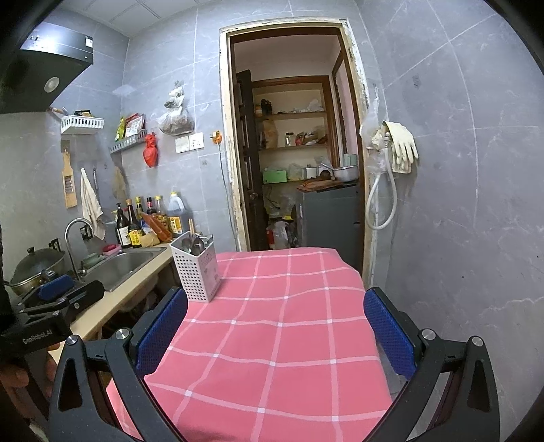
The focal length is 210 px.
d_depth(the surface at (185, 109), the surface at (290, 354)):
23.7 in.
